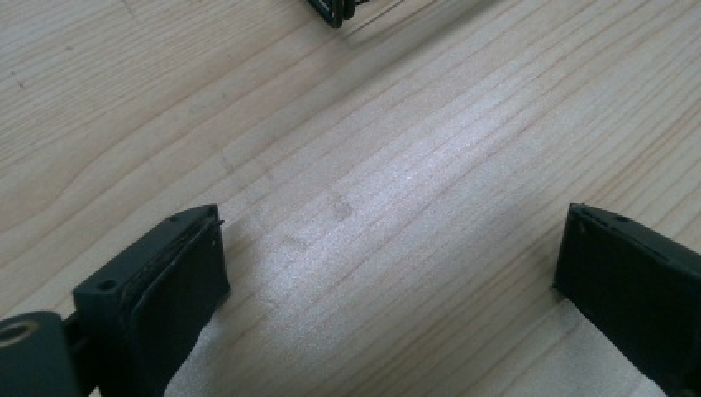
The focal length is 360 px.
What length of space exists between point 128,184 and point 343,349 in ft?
0.26

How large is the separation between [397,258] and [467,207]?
26 millimetres

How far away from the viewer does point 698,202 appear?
105 mm

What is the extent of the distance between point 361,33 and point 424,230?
0.232ft

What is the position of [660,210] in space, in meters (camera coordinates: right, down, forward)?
(0.091, 0.004, 0.104)

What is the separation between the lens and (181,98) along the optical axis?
11.7 centimetres

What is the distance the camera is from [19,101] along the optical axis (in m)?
0.12

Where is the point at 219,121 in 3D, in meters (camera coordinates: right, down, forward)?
(-0.042, -0.025, 0.114)

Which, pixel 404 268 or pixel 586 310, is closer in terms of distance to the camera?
pixel 586 310

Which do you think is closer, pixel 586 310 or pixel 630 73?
pixel 586 310

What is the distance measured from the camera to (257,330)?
0.318ft

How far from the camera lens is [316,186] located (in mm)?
108

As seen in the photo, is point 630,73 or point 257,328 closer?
point 257,328

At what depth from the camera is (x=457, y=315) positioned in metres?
0.10

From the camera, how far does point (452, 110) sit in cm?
11.4

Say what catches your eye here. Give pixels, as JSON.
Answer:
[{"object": "basket", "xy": [334, 9]}]

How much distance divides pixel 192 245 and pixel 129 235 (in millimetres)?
46

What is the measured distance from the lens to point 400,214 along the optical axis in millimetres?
105
